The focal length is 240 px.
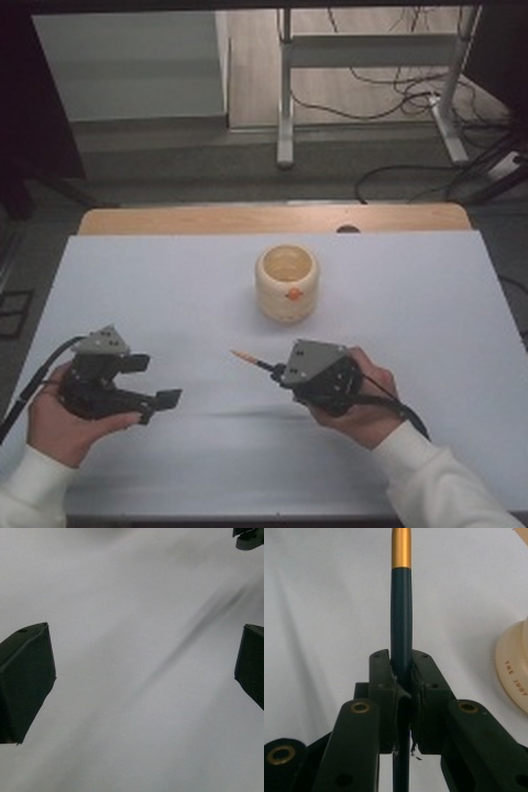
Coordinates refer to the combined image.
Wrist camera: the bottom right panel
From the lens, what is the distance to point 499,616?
0.883ft

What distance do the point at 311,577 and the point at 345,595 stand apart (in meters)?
0.034

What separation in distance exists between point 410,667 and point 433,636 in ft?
0.443

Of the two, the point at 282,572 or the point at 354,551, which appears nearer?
the point at 282,572

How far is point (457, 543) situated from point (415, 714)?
0.293 meters

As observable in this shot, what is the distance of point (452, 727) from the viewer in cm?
6.9

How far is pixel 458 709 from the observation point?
0.239 feet

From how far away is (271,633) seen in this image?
169 millimetres

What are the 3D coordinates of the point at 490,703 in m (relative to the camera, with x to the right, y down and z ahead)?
(0.080, 0.037, 0.208)

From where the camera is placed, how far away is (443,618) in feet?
0.778

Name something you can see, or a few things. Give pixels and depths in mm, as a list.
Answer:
- pen (400, 610): 88 mm

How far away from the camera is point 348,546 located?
0.241 m

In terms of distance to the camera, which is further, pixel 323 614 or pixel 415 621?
pixel 415 621

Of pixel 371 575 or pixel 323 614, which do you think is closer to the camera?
pixel 323 614

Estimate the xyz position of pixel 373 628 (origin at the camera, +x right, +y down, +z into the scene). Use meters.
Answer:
(-0.019, -0.027, 0.203)

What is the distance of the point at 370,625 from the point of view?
20.3cm

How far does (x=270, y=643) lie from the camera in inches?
6.52

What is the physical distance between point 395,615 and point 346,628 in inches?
4.45
